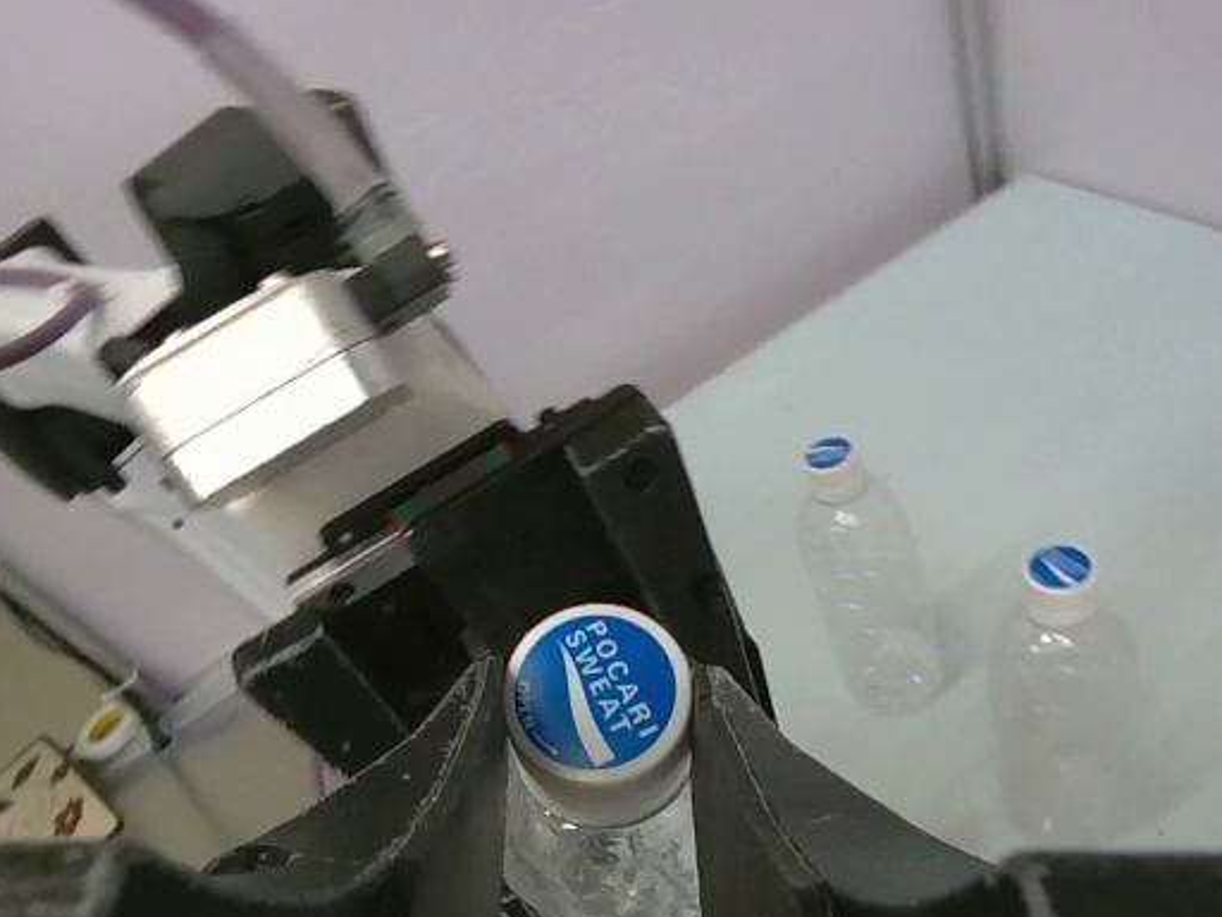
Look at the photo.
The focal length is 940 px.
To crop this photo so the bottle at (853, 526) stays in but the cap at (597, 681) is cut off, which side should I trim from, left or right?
Left.
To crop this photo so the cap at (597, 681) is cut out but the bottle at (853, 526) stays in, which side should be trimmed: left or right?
Left.
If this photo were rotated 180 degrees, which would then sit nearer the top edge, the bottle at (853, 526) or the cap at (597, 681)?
The cap.
